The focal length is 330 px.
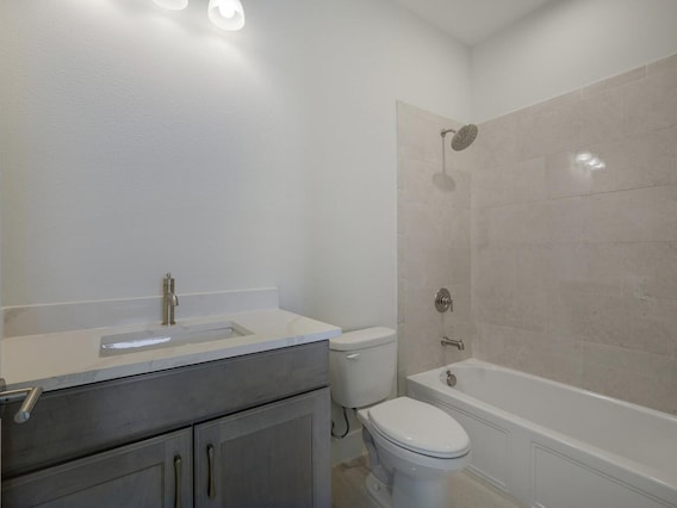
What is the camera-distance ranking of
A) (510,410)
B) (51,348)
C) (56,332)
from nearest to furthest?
(51,348) < (56,332) < (510,410)

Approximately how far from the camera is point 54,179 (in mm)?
1139

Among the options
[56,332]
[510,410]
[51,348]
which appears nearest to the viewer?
[51,348]

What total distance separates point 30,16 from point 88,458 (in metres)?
1.38

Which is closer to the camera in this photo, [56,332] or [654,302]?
[56,332]

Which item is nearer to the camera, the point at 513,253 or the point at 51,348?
the point at 51,348

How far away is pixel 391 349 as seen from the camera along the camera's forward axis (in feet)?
5.58

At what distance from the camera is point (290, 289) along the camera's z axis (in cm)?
163

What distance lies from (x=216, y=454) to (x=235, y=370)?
0.23 metres

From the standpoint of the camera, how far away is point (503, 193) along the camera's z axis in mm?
2253

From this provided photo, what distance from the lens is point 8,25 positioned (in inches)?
42.0

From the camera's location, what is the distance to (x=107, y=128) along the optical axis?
1.21 metres

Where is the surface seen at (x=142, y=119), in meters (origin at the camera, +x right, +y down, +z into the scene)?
(-0.76, -0.52, 1.28)

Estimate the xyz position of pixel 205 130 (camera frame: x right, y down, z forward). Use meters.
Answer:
(-0.57, -0.53, 1.41)

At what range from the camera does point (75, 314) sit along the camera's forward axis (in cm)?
116

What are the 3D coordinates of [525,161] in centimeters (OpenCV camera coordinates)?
(123, -61, 214)

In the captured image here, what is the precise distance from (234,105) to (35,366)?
119 centimetres

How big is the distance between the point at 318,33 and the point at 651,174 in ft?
6.09

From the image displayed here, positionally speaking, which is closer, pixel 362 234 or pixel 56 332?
pixel 56 332

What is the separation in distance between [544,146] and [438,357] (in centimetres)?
152

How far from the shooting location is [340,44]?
1.80 meters

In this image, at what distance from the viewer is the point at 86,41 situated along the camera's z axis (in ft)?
3.87

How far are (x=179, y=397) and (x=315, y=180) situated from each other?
117 cm
